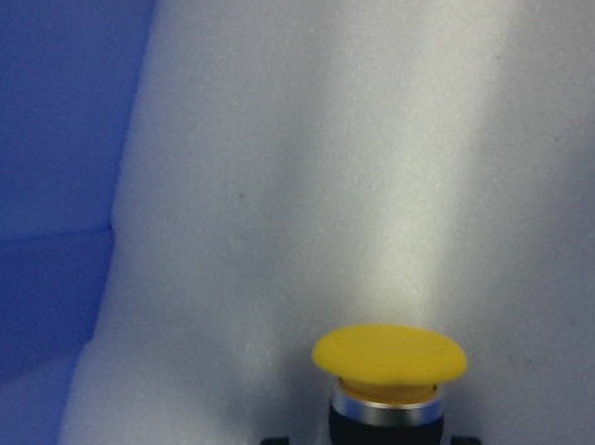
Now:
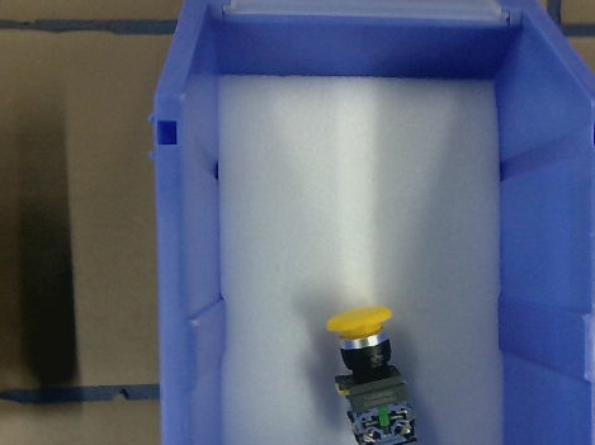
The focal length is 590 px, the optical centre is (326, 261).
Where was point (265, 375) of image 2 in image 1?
[162, 409]
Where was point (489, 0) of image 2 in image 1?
out of view
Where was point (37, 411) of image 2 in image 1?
out of view
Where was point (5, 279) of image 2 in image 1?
out of view
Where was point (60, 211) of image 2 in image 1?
out of view
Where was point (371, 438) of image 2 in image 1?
out of view
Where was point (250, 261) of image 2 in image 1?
[188, 164]
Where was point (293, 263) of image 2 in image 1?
[279, 192]
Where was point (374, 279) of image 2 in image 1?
[440, 271]
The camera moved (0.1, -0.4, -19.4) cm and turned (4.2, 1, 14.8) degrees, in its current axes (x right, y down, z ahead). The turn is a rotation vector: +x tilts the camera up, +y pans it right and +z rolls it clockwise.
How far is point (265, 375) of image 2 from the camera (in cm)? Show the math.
In image 1: (162, 409)
Lens distortion: small
With the camera's turn undone = (162, 409) rotated by (-4.2, -1, -14.8) degrees = (197, 496)
Parallax in y = 496 − 375 = 121 px
Pixels from centre = 496 − 261 = 235 px
Depth = (focal length × move down − pixels from centre × move ahead) ÷ parallax = (590 × (-0.4) − 235 × (-19.4)) ÷ 121 = (-236 − (-4559)) ÷ 121 = 4323 ÷ 121 = 35.7 cm
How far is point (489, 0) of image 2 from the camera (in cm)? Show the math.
In image 1: out of view, so can't triangulate
Depth by eye ≈ 33.6 cm
